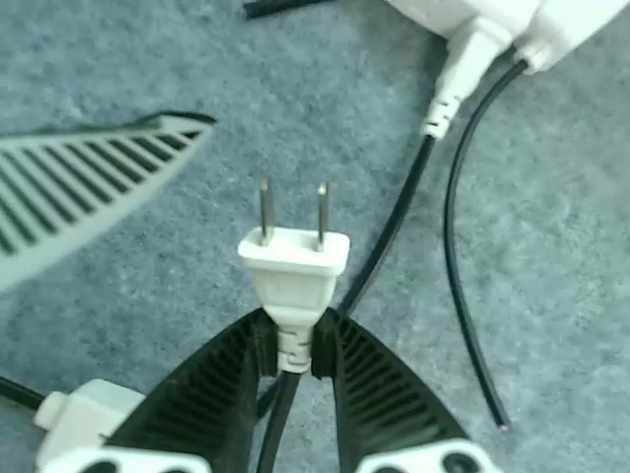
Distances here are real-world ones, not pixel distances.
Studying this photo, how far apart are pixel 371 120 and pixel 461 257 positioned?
5.9 centimetres

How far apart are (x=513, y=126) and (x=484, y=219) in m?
0.036

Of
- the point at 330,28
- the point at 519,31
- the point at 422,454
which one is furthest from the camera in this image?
the point at 330,28

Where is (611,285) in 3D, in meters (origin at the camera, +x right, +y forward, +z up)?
(0.107, 0.166, -0.018)

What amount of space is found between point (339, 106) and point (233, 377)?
0.102m

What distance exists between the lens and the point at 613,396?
0.166 metres

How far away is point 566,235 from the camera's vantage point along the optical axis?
0.165m

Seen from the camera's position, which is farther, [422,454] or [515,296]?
[515,296]

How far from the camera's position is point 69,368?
155 mm

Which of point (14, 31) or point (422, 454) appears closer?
point (422, 454)

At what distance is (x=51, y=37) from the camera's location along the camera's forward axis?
152 millimetres

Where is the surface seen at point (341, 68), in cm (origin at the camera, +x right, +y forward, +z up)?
(0.5, 15.9, 6.0)

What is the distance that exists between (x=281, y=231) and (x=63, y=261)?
9.8 cm

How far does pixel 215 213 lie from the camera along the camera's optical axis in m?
0.157

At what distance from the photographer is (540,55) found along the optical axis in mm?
148

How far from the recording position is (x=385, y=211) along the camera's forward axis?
16.1 cm

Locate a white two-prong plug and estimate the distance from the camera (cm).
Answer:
(292, 262), 9.6 cm

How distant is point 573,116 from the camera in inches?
6.51
